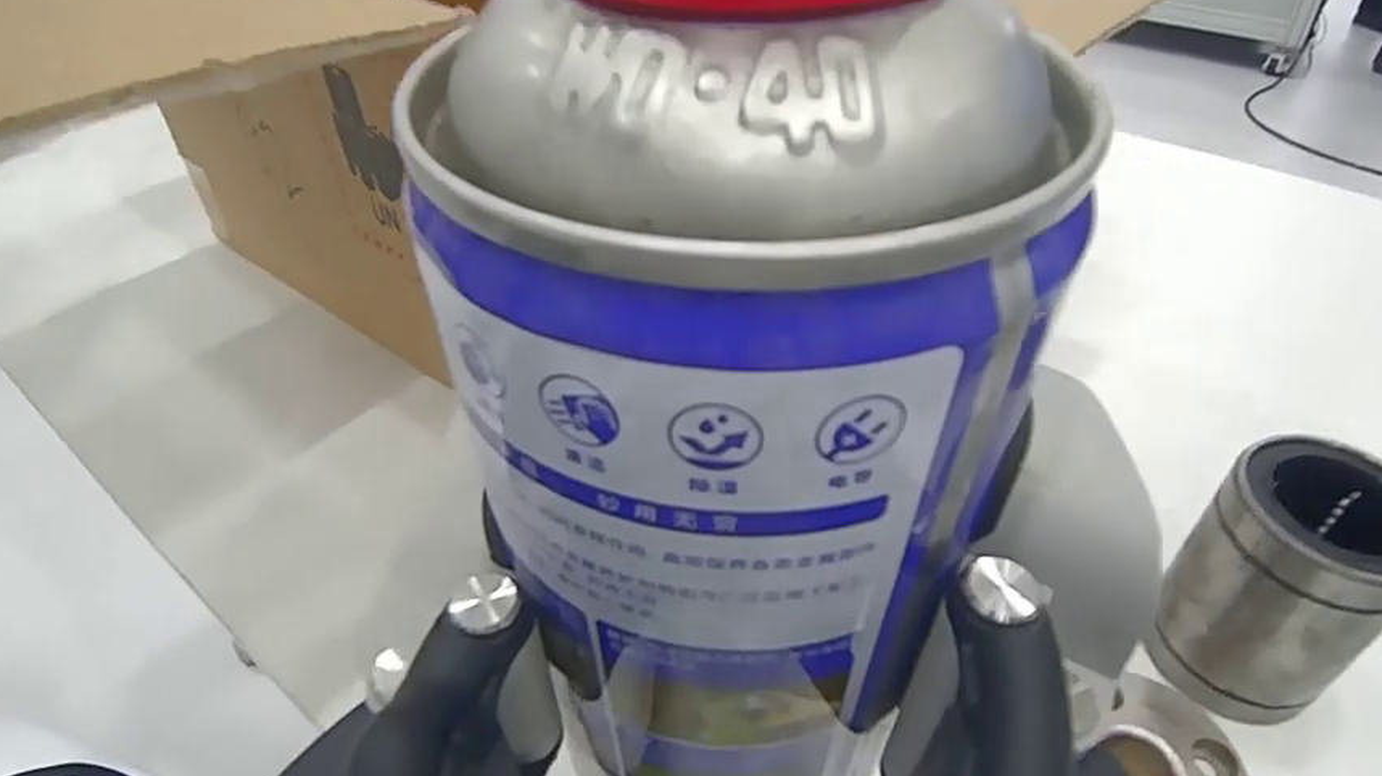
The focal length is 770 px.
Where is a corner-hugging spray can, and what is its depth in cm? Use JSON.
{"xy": [748, 184], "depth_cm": 5.6}
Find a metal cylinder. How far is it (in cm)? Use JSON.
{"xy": [1313, 544], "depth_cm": 18.3}
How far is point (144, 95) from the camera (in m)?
0.146
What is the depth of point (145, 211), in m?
0.463
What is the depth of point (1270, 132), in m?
2.412
